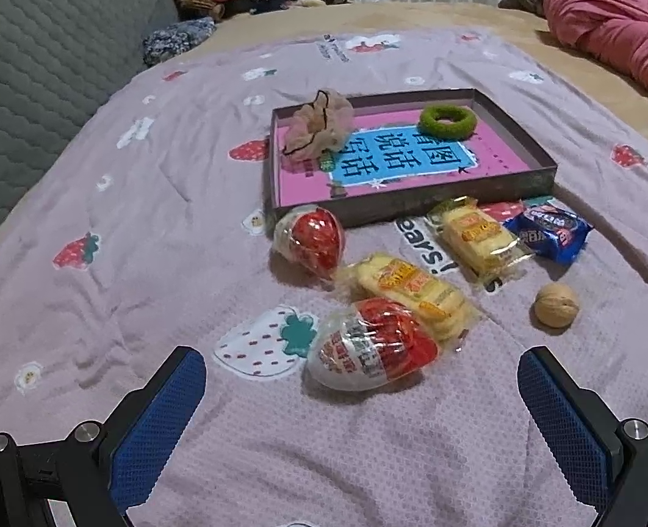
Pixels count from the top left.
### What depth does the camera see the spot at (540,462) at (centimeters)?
17.0 cm.

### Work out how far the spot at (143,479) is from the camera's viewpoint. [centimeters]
7.1 cm.

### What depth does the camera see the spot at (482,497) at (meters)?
0.164 m.

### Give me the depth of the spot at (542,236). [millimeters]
274 mm.

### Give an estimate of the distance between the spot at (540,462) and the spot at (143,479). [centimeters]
20.4 cm.

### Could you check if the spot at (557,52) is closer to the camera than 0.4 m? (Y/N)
N.

